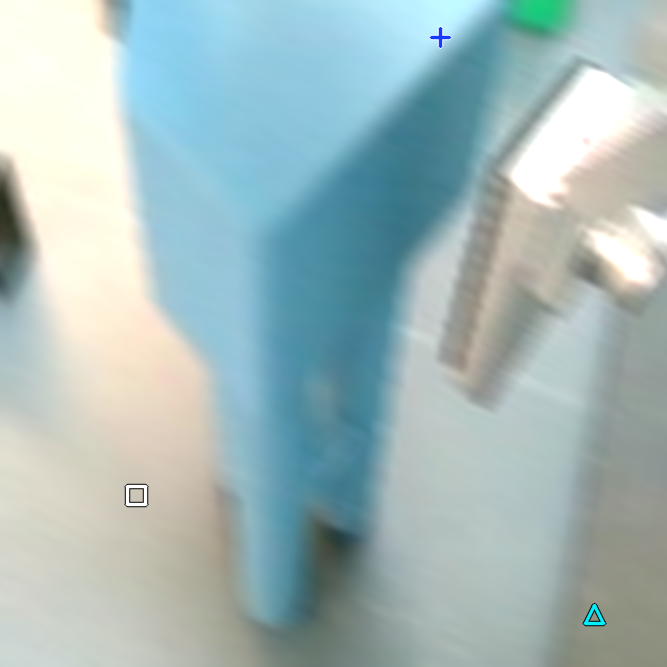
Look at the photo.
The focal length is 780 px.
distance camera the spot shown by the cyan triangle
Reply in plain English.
Its depth is about 222 mm.
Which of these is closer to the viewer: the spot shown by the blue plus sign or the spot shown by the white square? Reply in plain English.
That would be the spot shown by the blue plus sign.
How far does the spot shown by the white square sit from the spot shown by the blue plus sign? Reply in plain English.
About 167 mm.
